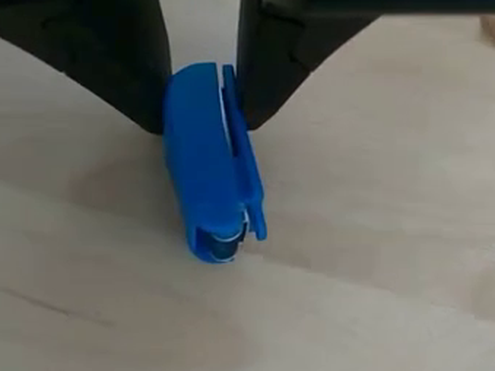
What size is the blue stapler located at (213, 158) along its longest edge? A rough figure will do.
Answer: 4 cm.
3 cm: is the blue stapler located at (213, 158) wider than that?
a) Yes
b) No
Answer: b
